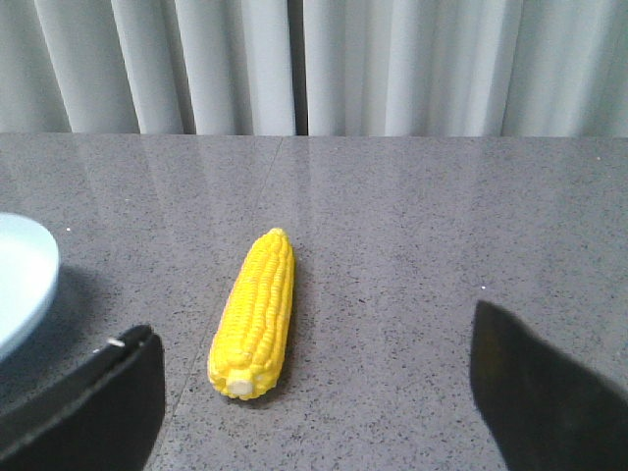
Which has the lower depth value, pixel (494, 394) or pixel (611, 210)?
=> Pixel (494, 394)
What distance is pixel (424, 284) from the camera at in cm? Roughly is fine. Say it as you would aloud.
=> Forty-two centimetres
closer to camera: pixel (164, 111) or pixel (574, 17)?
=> Pixel (574, 17)
